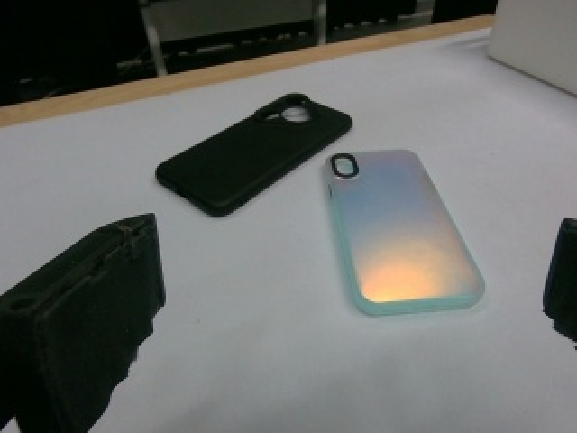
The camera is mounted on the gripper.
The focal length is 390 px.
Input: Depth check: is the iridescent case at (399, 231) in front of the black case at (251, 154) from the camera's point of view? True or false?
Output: true
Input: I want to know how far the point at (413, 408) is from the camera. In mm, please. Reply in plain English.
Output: I'd say 172 mm.
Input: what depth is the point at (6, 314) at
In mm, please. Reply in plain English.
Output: Estimated at 57 mm.
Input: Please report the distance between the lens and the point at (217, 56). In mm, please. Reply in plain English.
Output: It's roughly 2069 mm from the lens.
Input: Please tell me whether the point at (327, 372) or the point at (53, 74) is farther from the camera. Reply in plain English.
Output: The more distant is the point at (53, 74).
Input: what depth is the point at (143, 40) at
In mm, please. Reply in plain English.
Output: It's roughly 1630 mm from the lens.
